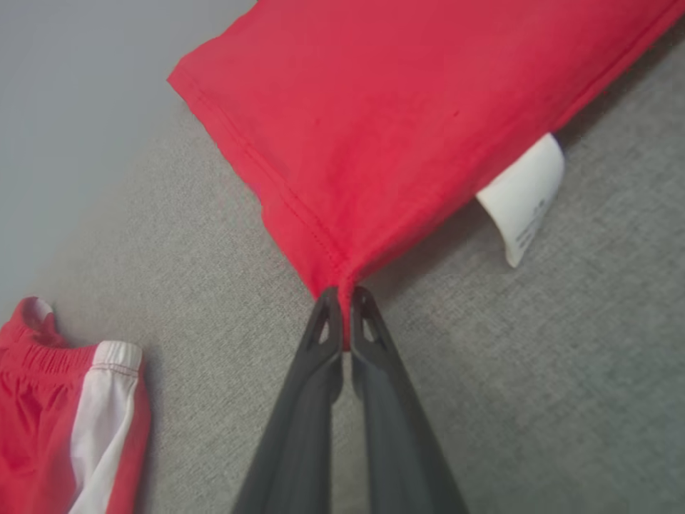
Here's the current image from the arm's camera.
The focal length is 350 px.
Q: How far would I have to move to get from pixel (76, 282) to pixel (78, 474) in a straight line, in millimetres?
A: 169 mm.
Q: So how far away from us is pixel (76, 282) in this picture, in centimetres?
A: 26.4 cm.
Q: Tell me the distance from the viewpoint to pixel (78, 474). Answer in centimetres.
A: 14.1 cm.
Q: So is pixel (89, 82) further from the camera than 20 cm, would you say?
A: Yes.
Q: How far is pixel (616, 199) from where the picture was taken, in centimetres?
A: 10.1 cm.
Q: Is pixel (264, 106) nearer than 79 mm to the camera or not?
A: No.
